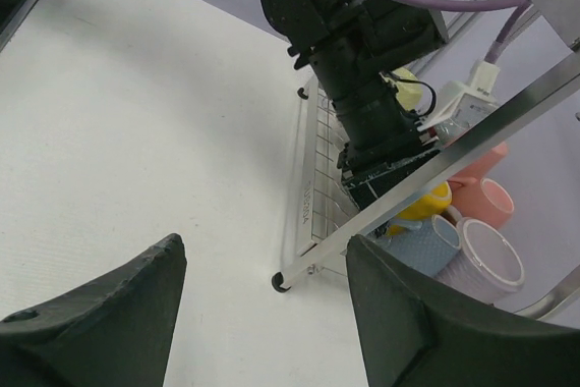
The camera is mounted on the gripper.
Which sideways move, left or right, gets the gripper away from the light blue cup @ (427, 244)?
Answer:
left
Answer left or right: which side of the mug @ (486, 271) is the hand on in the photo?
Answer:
left
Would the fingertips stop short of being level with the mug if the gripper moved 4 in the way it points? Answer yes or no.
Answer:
Yes
